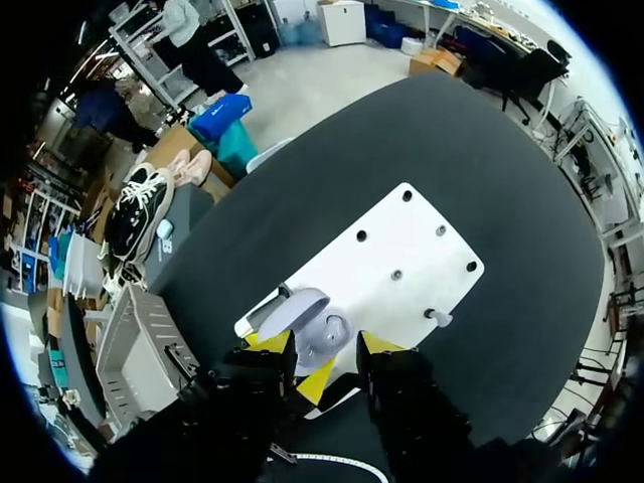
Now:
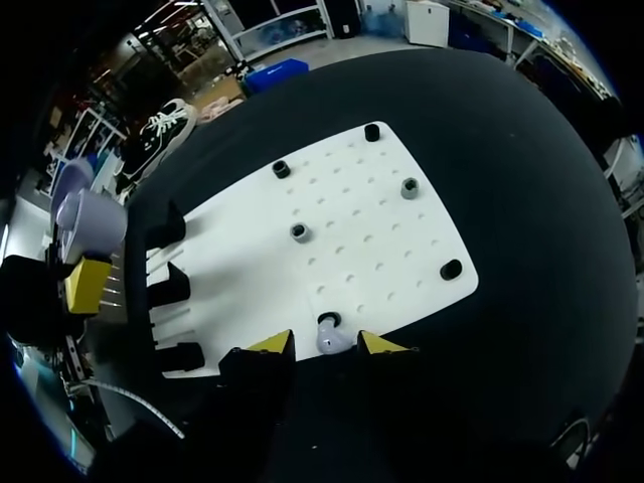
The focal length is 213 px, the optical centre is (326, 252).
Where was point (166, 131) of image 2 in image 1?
[148, 201]
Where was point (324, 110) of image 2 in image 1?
[357, 174]
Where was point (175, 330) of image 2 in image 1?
hidden
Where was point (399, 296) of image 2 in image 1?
[455, 287]
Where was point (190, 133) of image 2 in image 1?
[173, 197]
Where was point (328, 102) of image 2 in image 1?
[356, 165]
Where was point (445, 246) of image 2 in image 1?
[466, 254]
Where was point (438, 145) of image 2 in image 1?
[442, 190]
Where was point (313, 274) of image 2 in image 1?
[412, 293]
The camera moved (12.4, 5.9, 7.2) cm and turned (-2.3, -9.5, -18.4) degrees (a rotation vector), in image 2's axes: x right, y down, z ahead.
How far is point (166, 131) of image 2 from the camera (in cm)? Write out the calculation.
Same point in image 1: (148, 201)
Lens distortion: too large to triangulate
Depth by eye ~ 40.7 cm
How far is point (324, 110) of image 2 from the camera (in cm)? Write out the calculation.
Same point in image 1: (357, 174)
Lens distortion: too large to triangulate
Depth by eye ~ 18.9 cm
